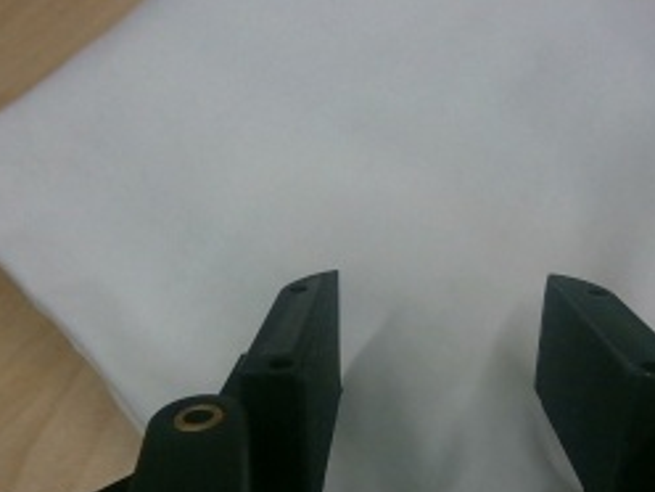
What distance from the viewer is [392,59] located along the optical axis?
164mm

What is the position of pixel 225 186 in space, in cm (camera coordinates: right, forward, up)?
(-2.4, 14.3, 1.4)

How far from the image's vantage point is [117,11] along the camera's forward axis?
21.4 centimetres

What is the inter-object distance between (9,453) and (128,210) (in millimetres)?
59

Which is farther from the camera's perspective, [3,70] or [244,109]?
[3,70]

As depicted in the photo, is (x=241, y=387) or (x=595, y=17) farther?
(x=595, y=17)

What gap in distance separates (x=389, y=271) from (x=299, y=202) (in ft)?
0.10

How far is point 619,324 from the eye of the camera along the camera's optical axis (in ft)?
0.24

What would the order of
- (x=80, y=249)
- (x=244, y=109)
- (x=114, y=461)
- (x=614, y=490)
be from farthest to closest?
(x=244, y=109) > (x=80, y=249) > (x=114, y=461) > (x=614, y=490)

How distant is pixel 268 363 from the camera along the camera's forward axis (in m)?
0.07

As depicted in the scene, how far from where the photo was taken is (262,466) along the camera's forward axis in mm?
71

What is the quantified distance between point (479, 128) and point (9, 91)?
15.5cm

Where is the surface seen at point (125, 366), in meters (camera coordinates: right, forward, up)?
(-0.039, 0.115, -0.023)

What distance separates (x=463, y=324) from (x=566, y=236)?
0.101ft

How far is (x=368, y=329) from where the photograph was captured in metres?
0.11

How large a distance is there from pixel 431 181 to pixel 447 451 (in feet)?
0.21

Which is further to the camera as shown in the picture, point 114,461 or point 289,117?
point 289,117

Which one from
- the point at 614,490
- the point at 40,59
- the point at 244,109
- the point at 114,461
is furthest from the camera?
the point at 40,59

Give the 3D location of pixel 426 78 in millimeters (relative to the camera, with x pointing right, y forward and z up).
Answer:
(27, 157, 46)

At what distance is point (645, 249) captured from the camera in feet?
0.34

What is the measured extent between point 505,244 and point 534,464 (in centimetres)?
4.5

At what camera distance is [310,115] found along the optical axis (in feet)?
0.51

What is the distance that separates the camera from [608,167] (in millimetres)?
123
